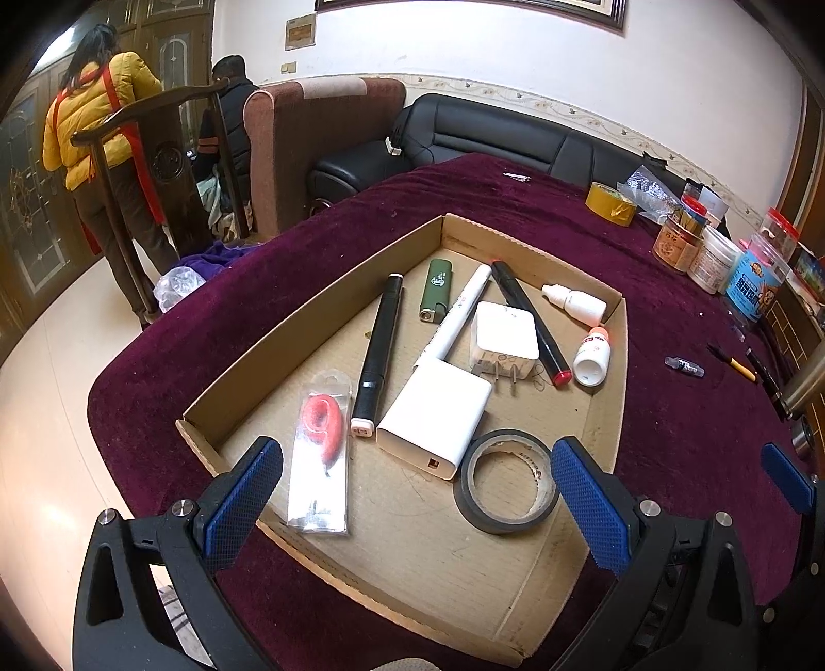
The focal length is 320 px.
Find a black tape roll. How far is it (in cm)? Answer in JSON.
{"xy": [508, 483], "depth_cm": 16.4}
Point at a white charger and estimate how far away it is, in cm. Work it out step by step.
Location: (506, 341)
Edge pixels: (470, 333), (539, 353)
Size in the image = √((539 − 470)² + (353 − 333)²) = 72 px
Actual size ≈ 5.0 cm
Distance from the camera = focal length × actual size / size in the image = 320 × 5.0 / 72 = 22.2 cm
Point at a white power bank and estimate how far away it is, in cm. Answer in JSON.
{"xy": [433, 418], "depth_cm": 15.9}
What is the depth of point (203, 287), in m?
0.24
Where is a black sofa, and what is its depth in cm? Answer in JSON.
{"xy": [490, 140], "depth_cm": 124.4}
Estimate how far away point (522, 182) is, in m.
0.54
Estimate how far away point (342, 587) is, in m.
0.09
